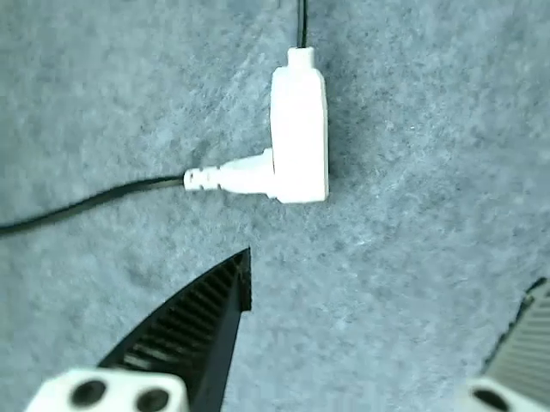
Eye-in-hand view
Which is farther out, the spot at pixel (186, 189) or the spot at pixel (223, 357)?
Depth comparison of the spot at pixel (186, 189) and the spot at pixel (223, 357): the farther is the spot at pixel (186, 189).
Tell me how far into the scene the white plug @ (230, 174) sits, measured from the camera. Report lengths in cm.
In camera coordinates, the white plug @ (230, 174) has a depth of 17.8 cm.
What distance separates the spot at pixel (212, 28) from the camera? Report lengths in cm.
In camera coordinates, the spot at pixel (212, 28) has a depth of 16.5 cm.
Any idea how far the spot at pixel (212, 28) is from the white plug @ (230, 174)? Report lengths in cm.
The straight-line distance between the spot at pixel (212, 28) and the white plug @ (230, 174) is 6.2 cm.
